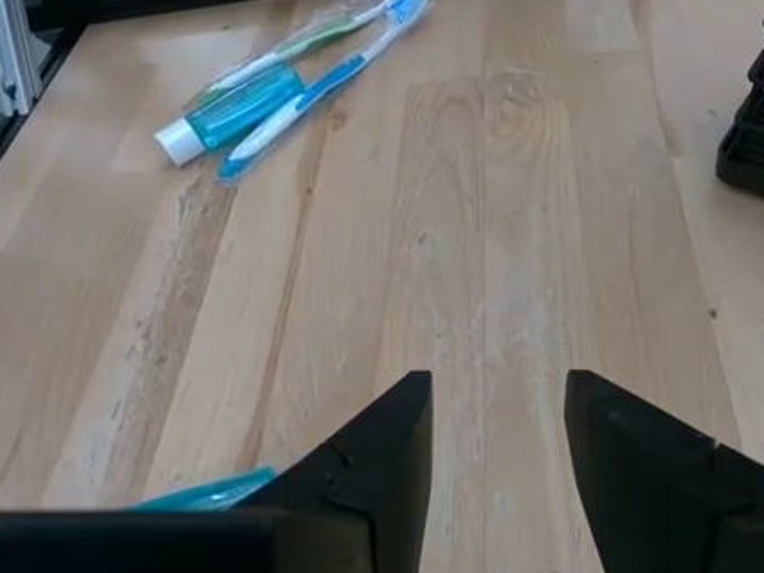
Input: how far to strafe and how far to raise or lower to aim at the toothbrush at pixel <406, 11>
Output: Left: 3.5 cm, up: 9.6 cm
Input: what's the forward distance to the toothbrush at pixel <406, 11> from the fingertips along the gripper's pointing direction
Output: 33.0 cm
